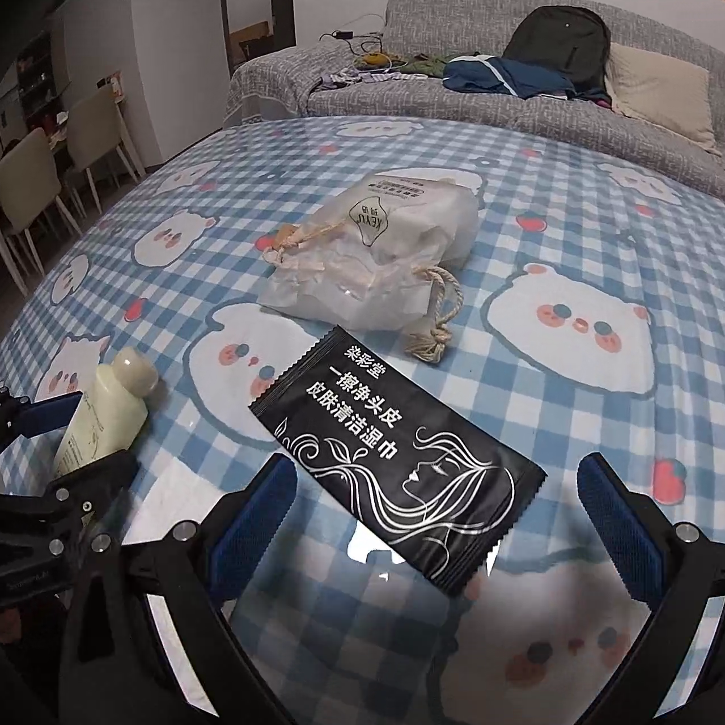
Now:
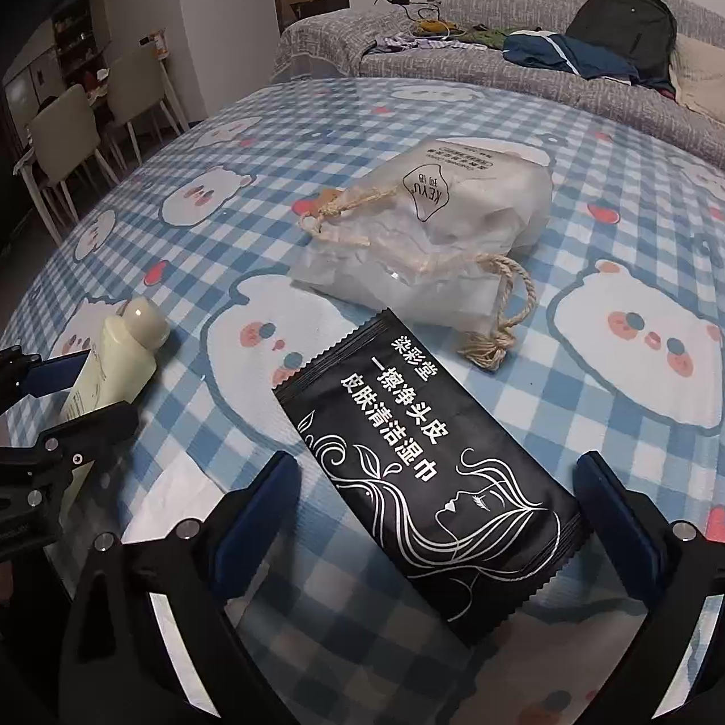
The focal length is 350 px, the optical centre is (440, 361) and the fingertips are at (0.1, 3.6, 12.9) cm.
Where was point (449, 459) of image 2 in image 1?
[407, 438]
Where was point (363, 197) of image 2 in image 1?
[316, 230]
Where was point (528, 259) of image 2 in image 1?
[462, 270]
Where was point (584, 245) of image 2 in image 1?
[513, 253]
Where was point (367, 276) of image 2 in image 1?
[325, 295]
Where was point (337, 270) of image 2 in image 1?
[299, 292]
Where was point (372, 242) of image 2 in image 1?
[327, 267]
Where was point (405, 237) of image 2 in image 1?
[354, 260]
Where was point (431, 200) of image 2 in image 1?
[373, 227]
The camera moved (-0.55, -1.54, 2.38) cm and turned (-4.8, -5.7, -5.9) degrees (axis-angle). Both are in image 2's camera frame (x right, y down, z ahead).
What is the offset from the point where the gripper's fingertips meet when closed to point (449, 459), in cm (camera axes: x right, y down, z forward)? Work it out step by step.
Match in image 1: (407, 438)
Lens distortion: small
Without the rotation = (407, 438) rotated by (4.8, 5.7, 5.9) degrees = (436, 406)
Shift in y = 406 - 459 = -53 px
Pixels from centre = 406 - 361 = 45 px
Depth = (focal length × move down - pixels from centre × move ahead) / shift = (350 × (-1.54) - 45 × 2.38) / (-53) = (-539 - 107.1) / (-53) = -646.1 / (-53) = 12.2 cm
Right of the camera = (x - centre x) × depth / focal length = (449 - 440) × 12.2 / 350 = 0.3 cm
Down from the camera = (y - centre y) × depth / focal length = (459 - 361) × 12.2 / 350 = 3.4 cm
Offset = (right, down, depth) - fingertips = (0.3, 3.4, 12.2) - (0.1, 3.6, 12.9) = (0.2, -0.2, -0.7) cm
If I closed now, would that point be between the fingertips? yes
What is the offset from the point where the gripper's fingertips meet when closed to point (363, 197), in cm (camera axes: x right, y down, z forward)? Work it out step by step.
Match in image 1: (316, 230)
Lens distortion: too large to triangulate
Depth by eye ≈ 15.5 cm
Right of the camera ≈ -3.8 cm
Down from the camera ≈ -8.0 cm
Offset = (right, down, depth) - fingertips = (-3.8, -8.0, 15.5) - (0.1, 3.6, 12.9) = (-3.9, -11.6, 2.6) cm
If I closed now, would that point be between the fingertips? no
